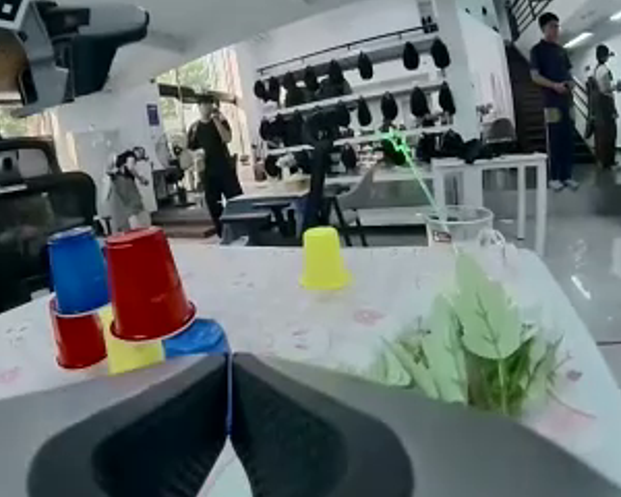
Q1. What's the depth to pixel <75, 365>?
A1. Approximately 27.4 centimetres.

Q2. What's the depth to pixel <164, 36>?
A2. Approximately 325.5 centimetres.

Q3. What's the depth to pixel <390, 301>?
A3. Approximately 39.9 centimetres.

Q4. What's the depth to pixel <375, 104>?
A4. Approximately 290.0 centimetres.

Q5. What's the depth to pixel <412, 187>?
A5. Approximately 367.2 centimetres.

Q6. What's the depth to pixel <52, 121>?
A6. Approximately 356.6 centimetres.

